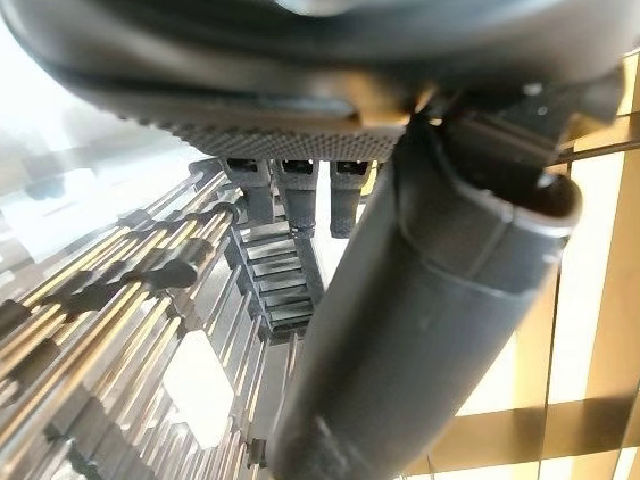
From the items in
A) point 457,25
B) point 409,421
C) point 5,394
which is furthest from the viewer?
point 5,394

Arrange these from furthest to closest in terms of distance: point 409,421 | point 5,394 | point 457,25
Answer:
point 5,394 > point 409,421 > point 457,25

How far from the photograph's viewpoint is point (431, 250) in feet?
0.166

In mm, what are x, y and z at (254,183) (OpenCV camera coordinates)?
(-25, -21, 132)

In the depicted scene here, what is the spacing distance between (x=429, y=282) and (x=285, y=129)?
38 mm

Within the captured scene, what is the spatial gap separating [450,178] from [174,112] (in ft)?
0.150

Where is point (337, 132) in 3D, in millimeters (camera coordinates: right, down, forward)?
(3, -20, 65)

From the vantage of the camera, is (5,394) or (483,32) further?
(5,394)

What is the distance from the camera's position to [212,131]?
6.8 cm

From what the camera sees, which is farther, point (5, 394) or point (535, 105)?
point (5, 394)

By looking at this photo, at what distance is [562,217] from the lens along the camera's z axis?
0.163ft

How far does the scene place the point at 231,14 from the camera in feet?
0.145

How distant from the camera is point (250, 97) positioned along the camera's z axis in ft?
0.178

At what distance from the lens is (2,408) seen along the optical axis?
0.354 ft

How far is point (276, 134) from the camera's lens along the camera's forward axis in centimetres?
7.0

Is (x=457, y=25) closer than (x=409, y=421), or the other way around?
(x=457, y=25)

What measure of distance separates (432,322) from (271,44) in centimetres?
4.6

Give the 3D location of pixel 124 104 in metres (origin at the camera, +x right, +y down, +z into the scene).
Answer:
(-0.032, -0.022, 0.059)

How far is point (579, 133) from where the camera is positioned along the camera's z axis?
50 millimetres

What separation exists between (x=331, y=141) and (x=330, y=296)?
32 mm

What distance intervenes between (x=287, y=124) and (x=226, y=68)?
14 mm

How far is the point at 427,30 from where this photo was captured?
4.3 cm

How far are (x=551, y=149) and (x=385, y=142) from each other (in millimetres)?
29
